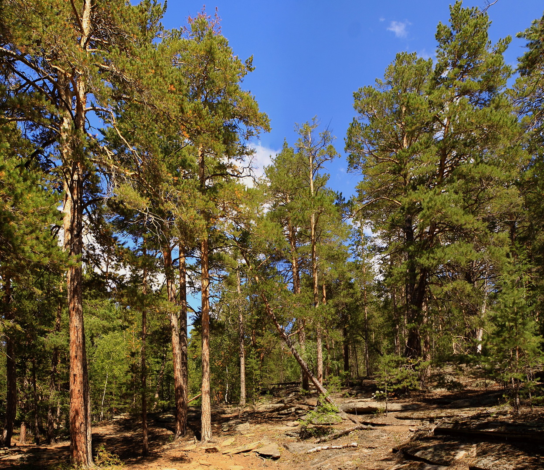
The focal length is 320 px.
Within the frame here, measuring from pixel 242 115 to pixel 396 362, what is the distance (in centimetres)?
1132

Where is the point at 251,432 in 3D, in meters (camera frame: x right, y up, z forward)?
(-0.83, -8.13, 13.23)

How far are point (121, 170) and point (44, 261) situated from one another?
3113 mm

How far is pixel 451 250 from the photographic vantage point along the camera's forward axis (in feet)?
36.0

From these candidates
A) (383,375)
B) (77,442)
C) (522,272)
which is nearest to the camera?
(77,442)

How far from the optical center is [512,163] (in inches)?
457

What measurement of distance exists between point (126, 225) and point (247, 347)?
16.2 meters

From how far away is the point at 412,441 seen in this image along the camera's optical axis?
286 inches

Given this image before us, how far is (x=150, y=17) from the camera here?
30.1 feet

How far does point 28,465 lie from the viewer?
10641 millimetres

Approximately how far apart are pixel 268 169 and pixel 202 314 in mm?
9732

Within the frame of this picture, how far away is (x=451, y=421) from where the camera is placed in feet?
24.8

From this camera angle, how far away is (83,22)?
27.3 ft

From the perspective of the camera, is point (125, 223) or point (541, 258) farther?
point (541, 258)

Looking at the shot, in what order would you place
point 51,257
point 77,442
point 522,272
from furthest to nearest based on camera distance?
point 522,272, point 77,442, point 51,257

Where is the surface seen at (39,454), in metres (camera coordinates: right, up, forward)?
(-10.01, -9.43, 13.87)

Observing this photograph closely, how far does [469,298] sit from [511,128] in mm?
6219

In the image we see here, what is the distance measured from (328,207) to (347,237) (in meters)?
5.87

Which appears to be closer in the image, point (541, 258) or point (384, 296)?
point (541, 258)

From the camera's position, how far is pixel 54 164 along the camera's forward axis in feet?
29.3

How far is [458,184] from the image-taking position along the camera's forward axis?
11977 mm

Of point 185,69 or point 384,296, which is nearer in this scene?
point 185,69

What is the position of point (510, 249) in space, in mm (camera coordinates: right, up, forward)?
(10320, -614, 13977)
